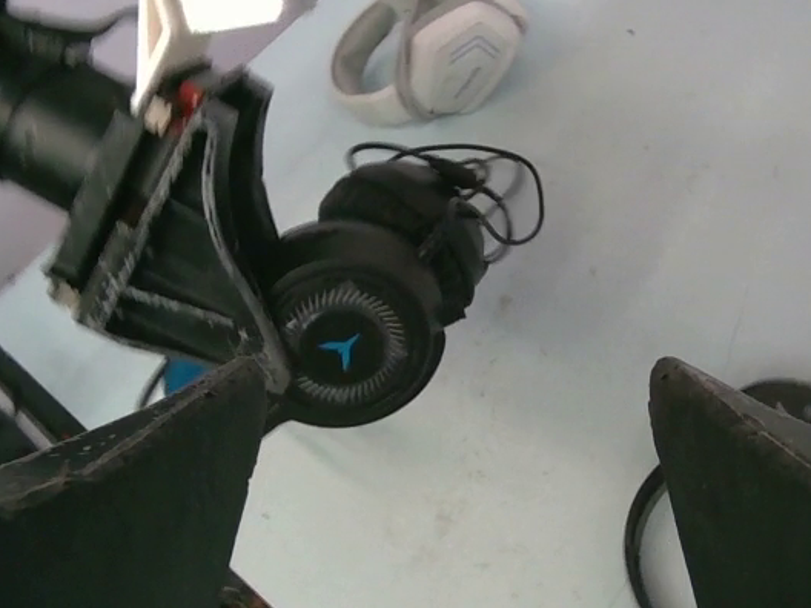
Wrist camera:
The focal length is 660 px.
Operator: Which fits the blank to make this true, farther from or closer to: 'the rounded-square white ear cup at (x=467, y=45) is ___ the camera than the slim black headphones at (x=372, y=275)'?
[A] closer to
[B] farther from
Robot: B
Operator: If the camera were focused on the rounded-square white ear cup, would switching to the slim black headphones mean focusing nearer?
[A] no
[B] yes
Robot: B
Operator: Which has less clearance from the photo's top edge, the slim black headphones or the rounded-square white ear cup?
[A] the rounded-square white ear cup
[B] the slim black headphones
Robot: A
